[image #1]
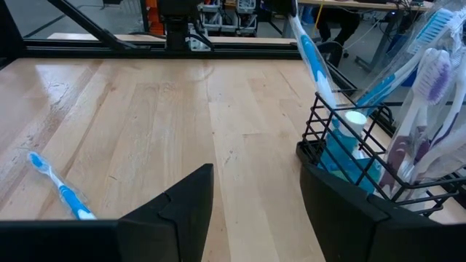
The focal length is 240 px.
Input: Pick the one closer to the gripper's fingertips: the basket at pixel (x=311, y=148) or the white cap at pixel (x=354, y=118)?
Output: the white cap
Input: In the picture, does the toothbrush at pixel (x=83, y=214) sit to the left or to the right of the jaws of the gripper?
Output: left
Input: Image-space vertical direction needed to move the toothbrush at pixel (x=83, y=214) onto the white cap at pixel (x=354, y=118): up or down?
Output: up
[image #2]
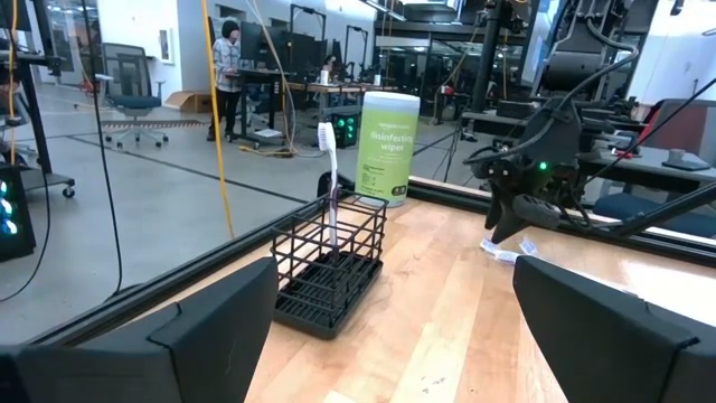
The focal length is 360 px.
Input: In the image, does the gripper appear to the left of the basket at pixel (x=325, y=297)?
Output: no
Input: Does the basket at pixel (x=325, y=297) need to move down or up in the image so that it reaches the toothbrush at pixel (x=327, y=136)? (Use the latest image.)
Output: up
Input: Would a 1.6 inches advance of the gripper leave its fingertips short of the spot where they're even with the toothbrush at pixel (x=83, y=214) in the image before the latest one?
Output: yes
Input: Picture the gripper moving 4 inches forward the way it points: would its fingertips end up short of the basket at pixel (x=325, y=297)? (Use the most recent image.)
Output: yes
